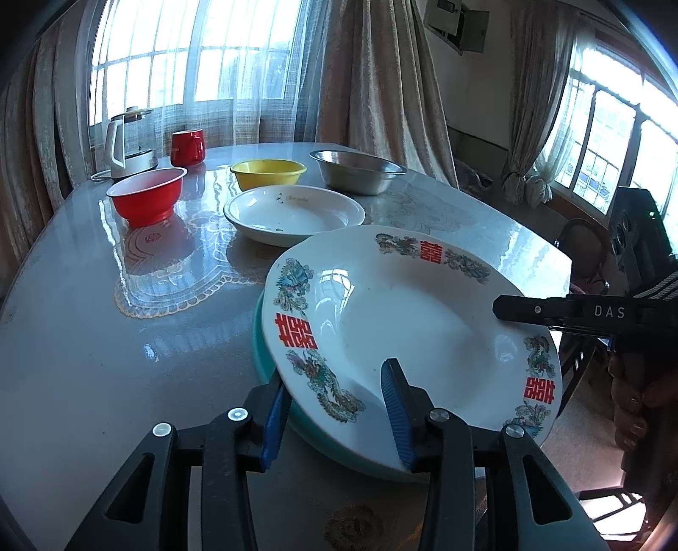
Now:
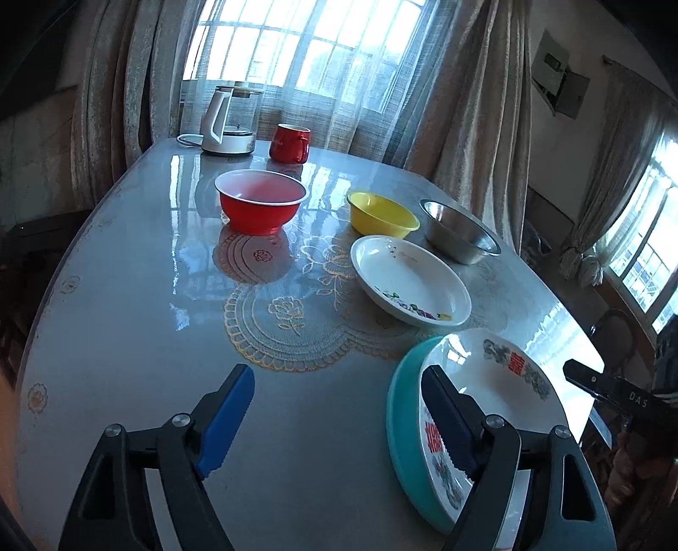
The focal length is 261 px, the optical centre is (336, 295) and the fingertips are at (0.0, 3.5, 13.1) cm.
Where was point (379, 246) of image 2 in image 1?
[258, 195]
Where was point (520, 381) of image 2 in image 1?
[444, 269]
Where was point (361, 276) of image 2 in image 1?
[237, 222]
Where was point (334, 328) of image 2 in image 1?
[211, 271]
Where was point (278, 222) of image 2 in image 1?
[166, 204]
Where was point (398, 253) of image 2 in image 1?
[286, 198]
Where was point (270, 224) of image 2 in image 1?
[159, 208]
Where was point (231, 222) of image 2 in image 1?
[128, 222]
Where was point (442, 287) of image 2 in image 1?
[333, 212]
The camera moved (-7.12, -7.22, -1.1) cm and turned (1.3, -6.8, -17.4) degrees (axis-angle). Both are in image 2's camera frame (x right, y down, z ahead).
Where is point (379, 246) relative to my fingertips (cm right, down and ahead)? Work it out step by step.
Same point in image 1: (258, 195)
Lens distortion: small
Corrected for the turn = (258, 195) rotated by (-1.3, 6.8, 17.4) degrees = (322, 190)
Shift in x = 322 − 379 = -57 px
Pixels from centre = 322 − 336 = -14 px
Depth = (focal length × move right − pixels from centre × move ahead) / shift = (261 × (-7.12) − (-14) × (-1.1)) / (-57) = (-1858.32 − 15.4) / (-57) = -1873.72 / (-57) = 32.9 cm
Right of the camera ≈ 5.6 cm
Down from the camera ≈ -6.4 cm
Offset = (right, down, depth) − fingertips = (5.6, -6.4, 32.9) − (0.0, 3.5, 13.1) = (5.6, -9.9, 19.8) cm
Would the fingertips close on that exact spot? no
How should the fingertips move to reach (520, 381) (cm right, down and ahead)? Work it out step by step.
Same point in image 1: (444, 269)
Lens distortion: too large to triangulate
Estimated depth ≈ 20.5 cm
Right of the camera ≈ 18.7 cm
Down from the camera ≈ 8.7 cm
Offset = (right, down, depth) − fingertips = (18.7, 8.7, 20.5) − (0.0, 3.5, 13.1) = (18.7, 5.2, 7.4) cm
Would the fingertips close on that exact spot? no
